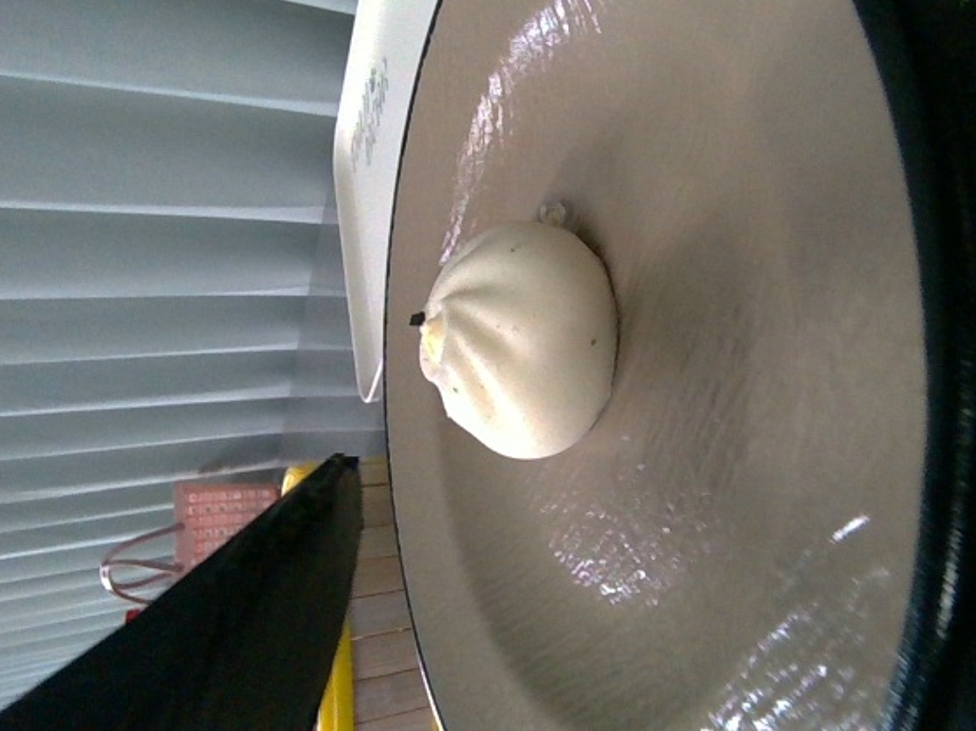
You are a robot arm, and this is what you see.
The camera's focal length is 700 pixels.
I want to know how far the plate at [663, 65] is from the camera.
A. 6cm
B. 14cm
Answer: B. 14cm
Find the gripper displacement, left-right and up-down in the camera view, that aligns it with the plate.
A. right by 2cm, up by 4cm
B. right by 2cm, down by 4cm
Answer: A. right by 2cm, up by 4cm
